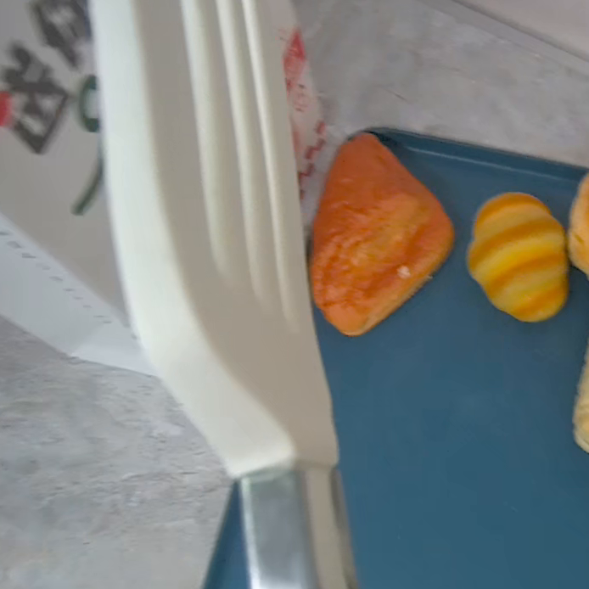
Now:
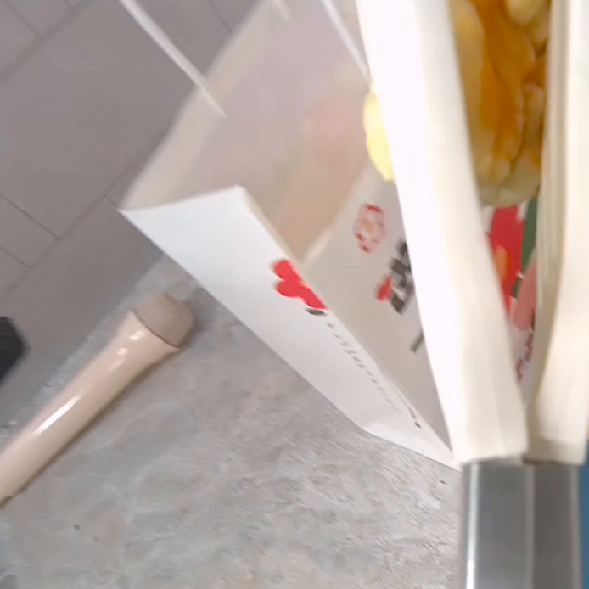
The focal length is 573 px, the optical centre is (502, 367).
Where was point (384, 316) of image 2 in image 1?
[14, 157]
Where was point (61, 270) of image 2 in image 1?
out of view
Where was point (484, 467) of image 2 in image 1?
moved
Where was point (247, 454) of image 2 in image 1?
out of view
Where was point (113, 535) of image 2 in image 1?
out of view
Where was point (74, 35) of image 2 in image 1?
out of view
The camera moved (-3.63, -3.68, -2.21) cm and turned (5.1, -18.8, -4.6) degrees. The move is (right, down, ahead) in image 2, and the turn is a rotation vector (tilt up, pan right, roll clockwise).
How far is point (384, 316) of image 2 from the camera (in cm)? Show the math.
Same point in image 1: (14, 157)
Lens distortion: small, but non-square pixels can throw off triangulation
Depth ≈ 29.0 cm
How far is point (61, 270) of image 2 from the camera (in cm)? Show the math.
Same point in image 1: out of view, so can't triangulate
Depth ≈ 60.2 cm
